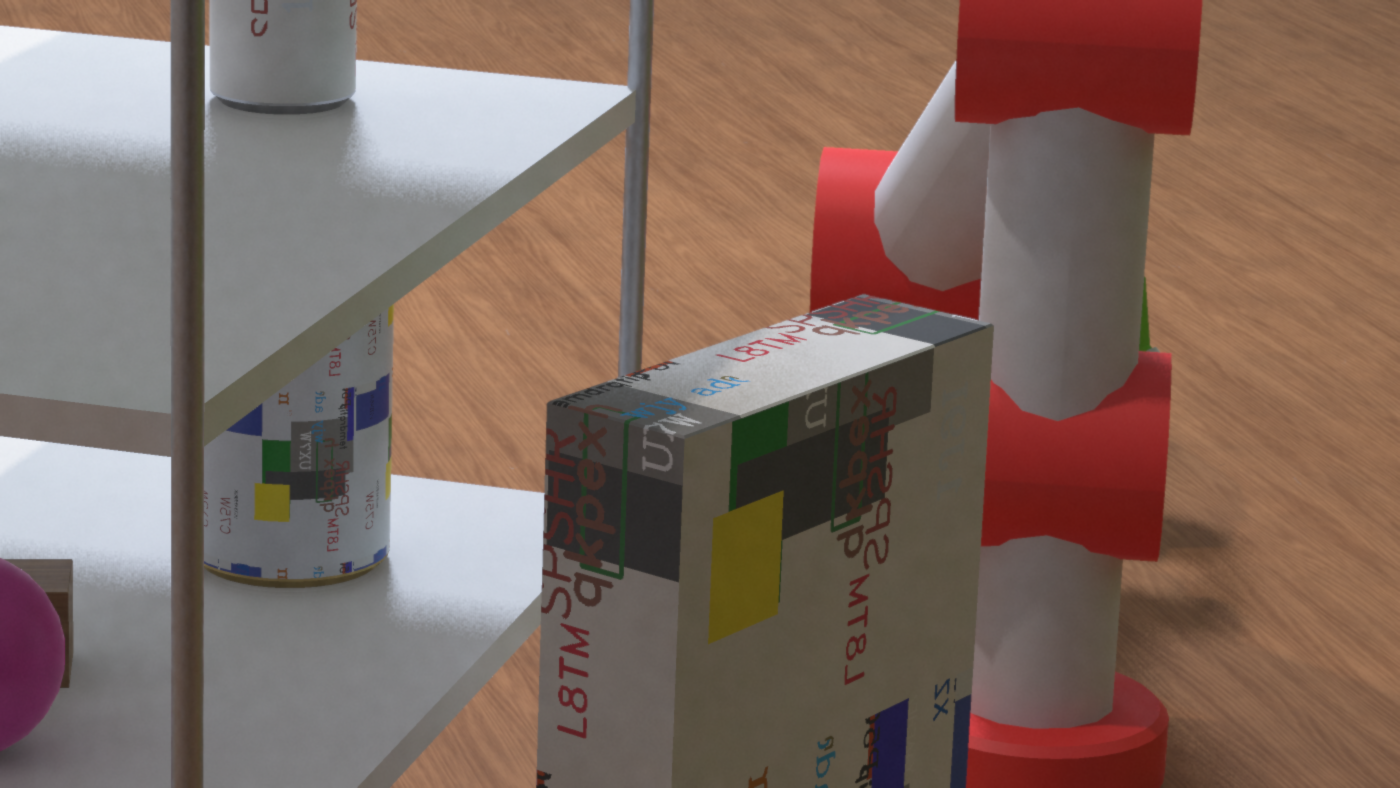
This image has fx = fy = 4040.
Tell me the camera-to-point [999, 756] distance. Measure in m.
1.73 m

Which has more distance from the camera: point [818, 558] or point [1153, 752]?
Point [1153, 752]

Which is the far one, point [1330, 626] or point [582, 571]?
Point [1330, 626]

